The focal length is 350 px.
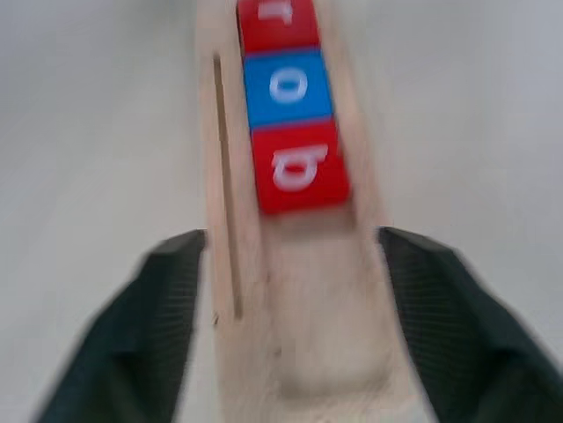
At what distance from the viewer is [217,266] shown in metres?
0.11

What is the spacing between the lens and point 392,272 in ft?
0.30

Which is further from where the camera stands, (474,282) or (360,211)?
(360,211)

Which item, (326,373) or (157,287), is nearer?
(157,287)

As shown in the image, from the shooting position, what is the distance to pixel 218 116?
129 millimetres

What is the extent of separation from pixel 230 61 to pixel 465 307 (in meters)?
0.12

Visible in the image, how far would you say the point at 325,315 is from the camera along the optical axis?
11.2 cm

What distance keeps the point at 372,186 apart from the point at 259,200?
4.2 cm

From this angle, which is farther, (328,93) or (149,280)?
(328,93)

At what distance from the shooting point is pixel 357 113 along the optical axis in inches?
5.25

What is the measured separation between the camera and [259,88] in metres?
0.12

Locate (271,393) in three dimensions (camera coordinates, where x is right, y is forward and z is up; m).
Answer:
(-0.001, 0.097, -0.051)

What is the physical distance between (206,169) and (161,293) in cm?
6.3

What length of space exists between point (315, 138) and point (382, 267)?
0.05 metres

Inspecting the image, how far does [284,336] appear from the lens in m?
0.11

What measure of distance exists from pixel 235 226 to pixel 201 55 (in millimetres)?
74

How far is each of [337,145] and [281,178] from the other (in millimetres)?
23

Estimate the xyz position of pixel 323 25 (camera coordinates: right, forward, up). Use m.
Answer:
(0.020, 0.145, 0.078)

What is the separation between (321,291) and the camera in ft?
0.38

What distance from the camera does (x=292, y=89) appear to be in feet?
0.41

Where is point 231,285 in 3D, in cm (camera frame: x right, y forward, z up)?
(-1.4, 10.7, -2.3)
